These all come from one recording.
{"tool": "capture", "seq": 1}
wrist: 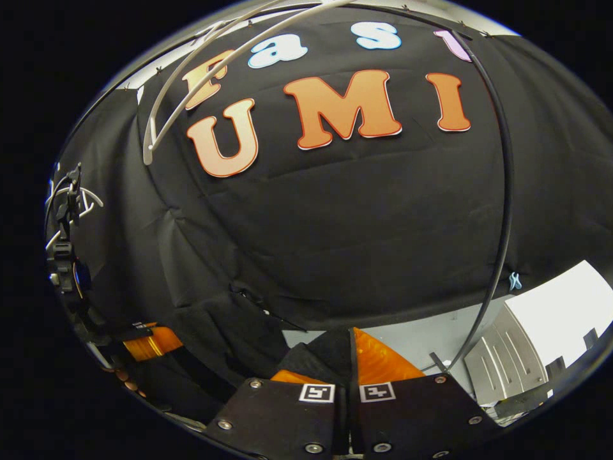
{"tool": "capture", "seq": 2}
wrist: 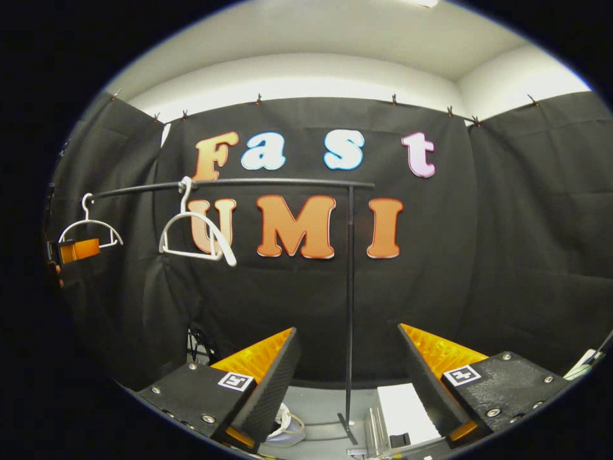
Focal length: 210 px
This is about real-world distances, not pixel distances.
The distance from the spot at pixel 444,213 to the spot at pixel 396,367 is 1200 mm.
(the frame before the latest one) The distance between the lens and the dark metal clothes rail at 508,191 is 215 mm.
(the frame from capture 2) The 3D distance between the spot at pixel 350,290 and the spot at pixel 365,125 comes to 977 mm.
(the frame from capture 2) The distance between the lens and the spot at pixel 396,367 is 988 mm.
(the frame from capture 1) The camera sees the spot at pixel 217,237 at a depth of 910 mm.
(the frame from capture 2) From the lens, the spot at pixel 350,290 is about 521 mm away.
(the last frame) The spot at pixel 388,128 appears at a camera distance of 942 mm.
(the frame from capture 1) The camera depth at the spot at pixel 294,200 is 814 mm.
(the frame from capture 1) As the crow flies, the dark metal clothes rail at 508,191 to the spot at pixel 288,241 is 834 mm.
